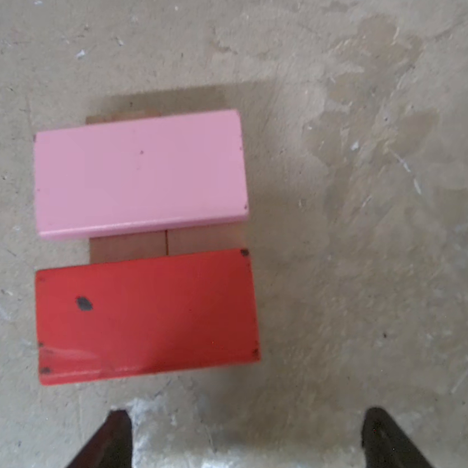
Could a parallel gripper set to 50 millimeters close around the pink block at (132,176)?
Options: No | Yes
Yes
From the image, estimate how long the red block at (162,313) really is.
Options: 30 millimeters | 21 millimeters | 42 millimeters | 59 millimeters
59 millimeters
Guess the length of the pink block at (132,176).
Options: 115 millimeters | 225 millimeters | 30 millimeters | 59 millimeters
59 millimeters
